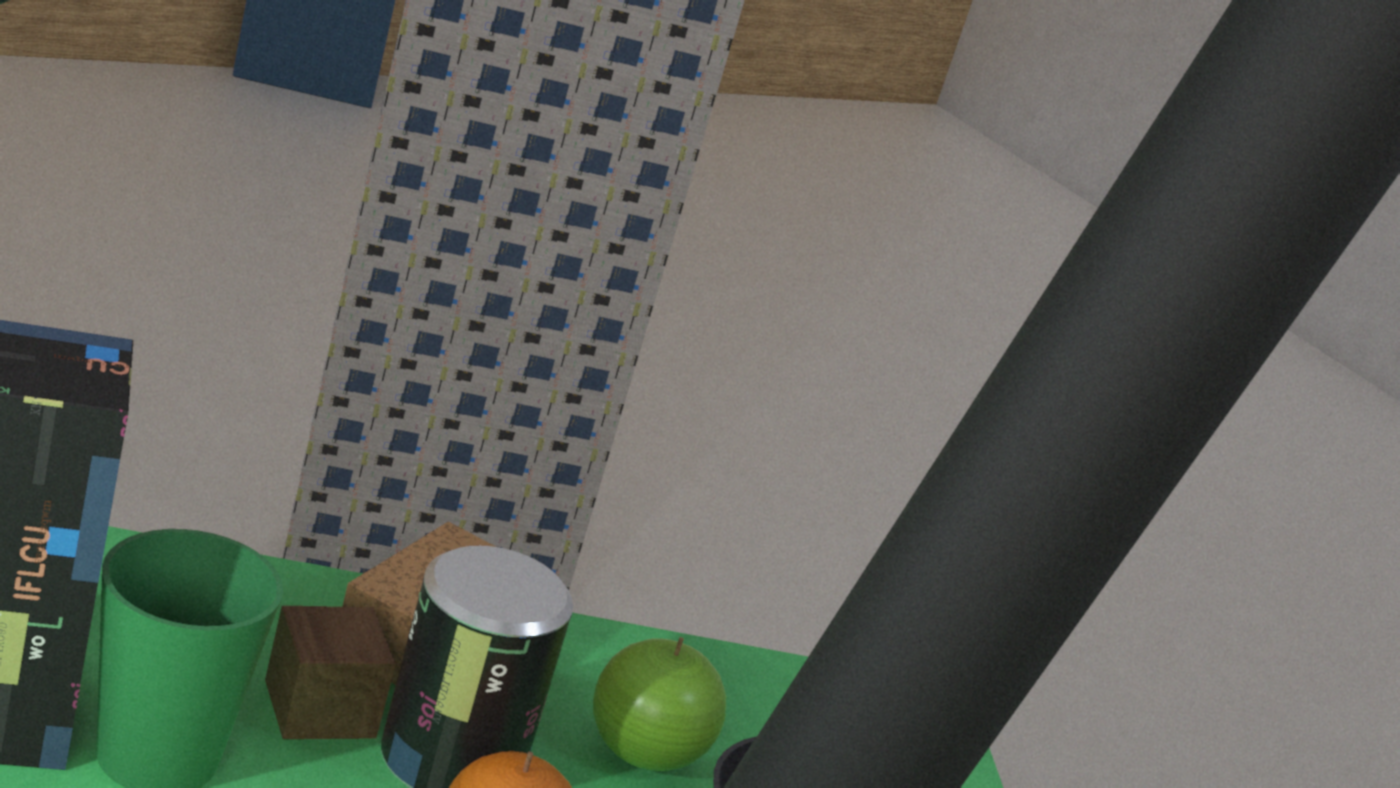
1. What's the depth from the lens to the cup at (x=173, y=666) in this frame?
0.90 m
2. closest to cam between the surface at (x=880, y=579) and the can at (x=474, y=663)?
the surface at (x=880, y=579)
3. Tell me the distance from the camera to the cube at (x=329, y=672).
0.99 m
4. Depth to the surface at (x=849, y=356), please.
3.72 m
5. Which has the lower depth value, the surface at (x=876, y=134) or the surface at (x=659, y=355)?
the surface at (x=659, y=355)
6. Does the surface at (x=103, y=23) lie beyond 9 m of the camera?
no
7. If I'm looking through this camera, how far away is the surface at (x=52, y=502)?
0.87 m
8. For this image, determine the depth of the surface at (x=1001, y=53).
5.20 m
